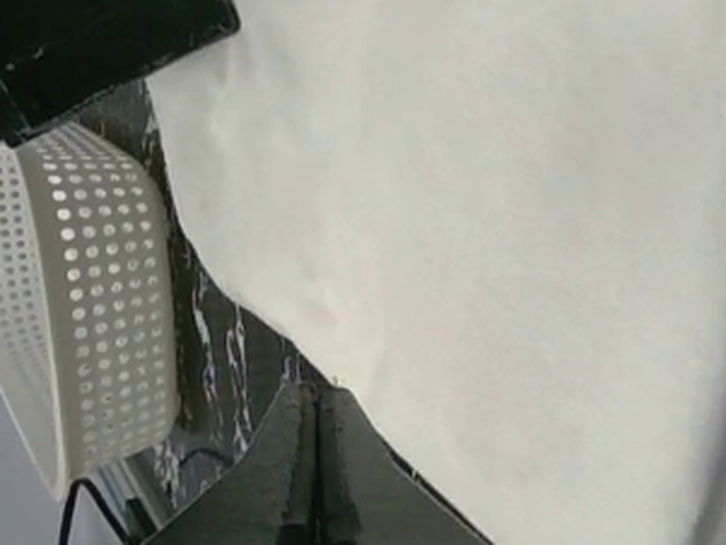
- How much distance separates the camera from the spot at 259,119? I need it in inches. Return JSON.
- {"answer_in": 13.0}
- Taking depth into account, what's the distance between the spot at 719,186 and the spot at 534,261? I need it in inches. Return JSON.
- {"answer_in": 2.4}
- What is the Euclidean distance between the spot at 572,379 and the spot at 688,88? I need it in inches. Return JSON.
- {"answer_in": 3.2}
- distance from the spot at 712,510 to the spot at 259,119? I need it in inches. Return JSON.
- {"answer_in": 7.7}
